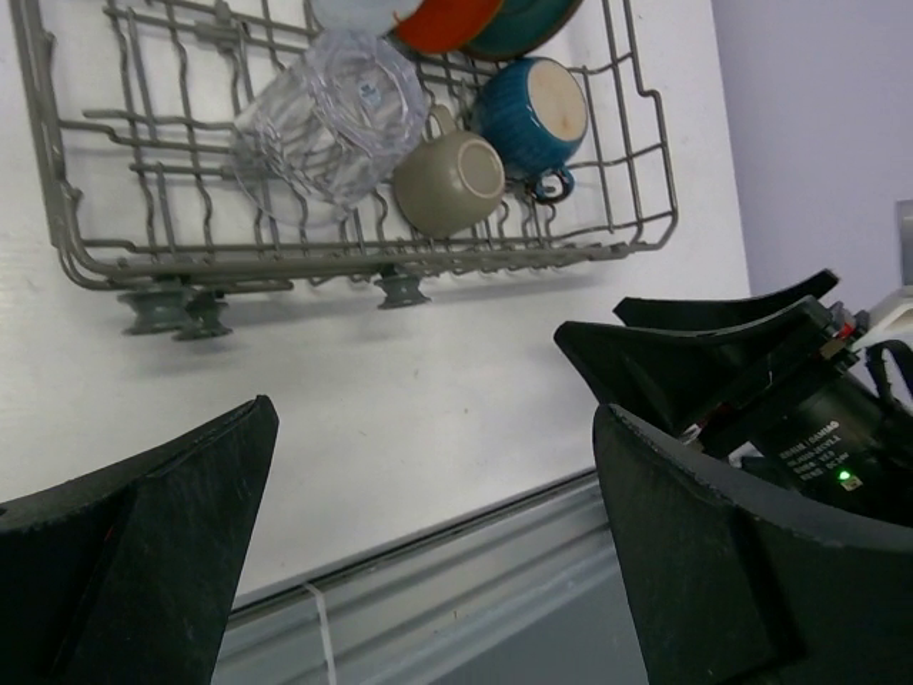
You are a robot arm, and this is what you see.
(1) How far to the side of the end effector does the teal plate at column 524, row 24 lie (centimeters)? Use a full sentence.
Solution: Taken left-right from the claw, the teal plate at column 524, row 24 is located 5.2 centimeters right.
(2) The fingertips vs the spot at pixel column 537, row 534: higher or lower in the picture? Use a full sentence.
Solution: The fingertips are higher in the picture.
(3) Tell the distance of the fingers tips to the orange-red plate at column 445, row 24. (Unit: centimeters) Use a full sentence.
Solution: Measured at the fingertips, my distance to the orange-red plate at column 445, row 24 is 31.9 centimeters.
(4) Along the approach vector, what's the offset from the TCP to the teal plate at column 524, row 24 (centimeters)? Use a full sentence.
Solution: The remaining forward travel before the fingers are even with the teal plate at column 524, row 24 is 35.5 centimeters.
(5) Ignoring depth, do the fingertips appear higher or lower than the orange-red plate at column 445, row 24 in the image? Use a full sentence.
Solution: The fingertips are lower in the image.
